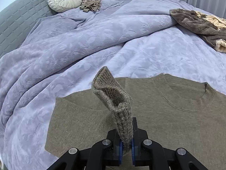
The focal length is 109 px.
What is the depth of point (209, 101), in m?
0.23
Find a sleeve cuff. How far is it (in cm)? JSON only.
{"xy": [112, 93], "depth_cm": 8.4}
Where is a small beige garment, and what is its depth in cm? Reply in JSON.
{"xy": [90, 4], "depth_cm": 65.8}
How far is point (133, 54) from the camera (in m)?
0.34
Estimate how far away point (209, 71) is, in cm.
28.5
